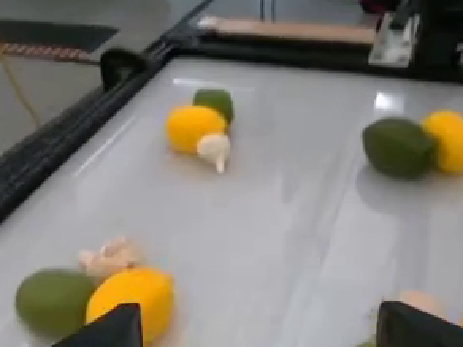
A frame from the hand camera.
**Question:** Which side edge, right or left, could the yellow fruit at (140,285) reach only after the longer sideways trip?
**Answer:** right

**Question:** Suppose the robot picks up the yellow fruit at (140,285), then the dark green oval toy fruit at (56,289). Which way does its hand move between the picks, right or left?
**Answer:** left

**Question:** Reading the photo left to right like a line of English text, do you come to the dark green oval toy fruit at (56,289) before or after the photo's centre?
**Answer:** before

